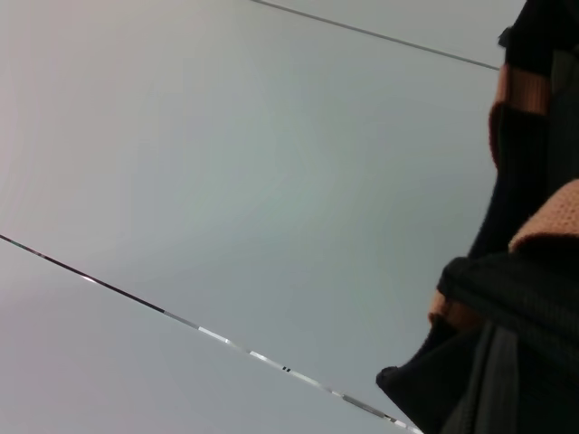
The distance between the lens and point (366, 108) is 656 millimetres.
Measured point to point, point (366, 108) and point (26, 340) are 471 millimetres apart.
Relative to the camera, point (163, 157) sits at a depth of 672 millimetres.
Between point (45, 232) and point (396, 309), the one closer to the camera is point (396, 309).
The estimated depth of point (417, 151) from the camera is 629 millimetres.
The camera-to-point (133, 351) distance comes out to 601 millimetres.
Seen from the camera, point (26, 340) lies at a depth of 622 millimetres.
